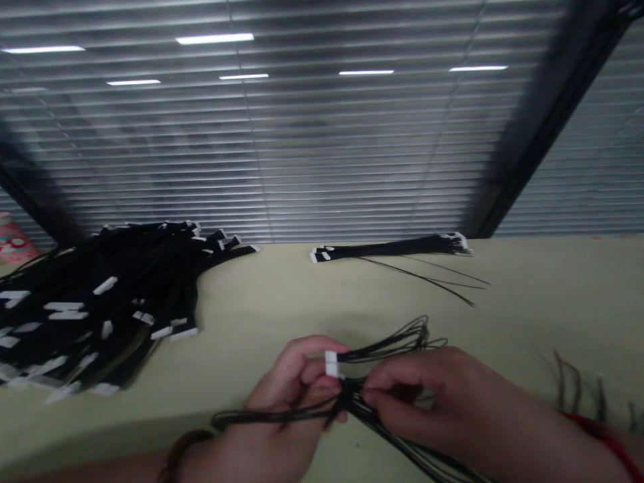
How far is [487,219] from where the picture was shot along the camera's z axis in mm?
548

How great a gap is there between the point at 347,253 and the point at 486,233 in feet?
1.160

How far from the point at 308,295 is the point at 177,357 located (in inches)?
7.65

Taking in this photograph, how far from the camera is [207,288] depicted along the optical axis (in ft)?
1.129

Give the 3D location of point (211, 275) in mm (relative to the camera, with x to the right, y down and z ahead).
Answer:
(-213, 87, 385)

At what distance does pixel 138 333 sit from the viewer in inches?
9.70

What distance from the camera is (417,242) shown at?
525 millimetres

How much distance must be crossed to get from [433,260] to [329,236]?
9.35 inches

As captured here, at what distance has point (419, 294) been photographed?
0.355 metres

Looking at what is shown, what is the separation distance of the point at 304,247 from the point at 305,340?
0.357 m

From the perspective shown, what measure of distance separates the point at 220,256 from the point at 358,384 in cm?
39.2

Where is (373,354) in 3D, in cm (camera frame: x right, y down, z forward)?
(3.8, 11.5, 16.7)

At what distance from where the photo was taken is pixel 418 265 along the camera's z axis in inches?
17.39

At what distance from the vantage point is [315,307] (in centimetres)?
31.3

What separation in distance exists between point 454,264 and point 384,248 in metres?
0.136

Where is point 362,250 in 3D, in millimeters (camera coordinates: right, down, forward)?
(89, 28, 497)

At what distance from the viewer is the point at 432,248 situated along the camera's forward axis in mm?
508

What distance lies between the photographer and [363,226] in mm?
559
